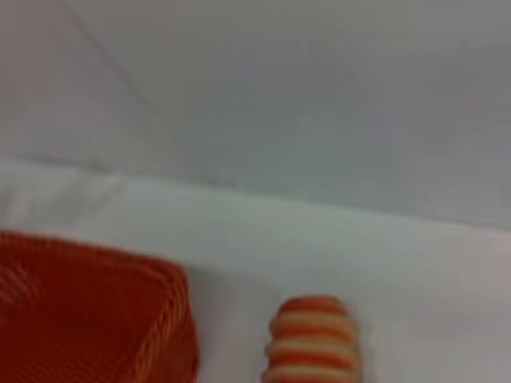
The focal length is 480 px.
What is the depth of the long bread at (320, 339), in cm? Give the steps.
Real size ≈ 6.2 cm
Endpoints: (271, 339), (358, 339)
Apparent size = 358 - 271 = 87 px
Depth = focal length * real size / apparent size = 480 * 6.2 / 87 = 34.2 cm
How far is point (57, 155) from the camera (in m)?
0.614
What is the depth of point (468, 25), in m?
0.280
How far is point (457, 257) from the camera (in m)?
0.367
